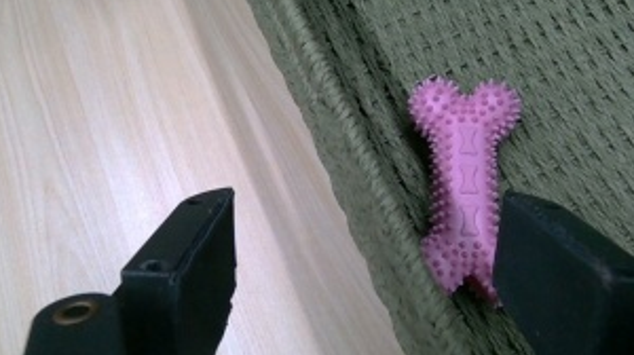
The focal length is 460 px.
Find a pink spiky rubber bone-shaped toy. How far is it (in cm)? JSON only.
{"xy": [465, 121], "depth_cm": 23.5}
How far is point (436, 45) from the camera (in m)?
0.28
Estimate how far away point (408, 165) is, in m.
0.26
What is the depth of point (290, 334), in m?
0.24
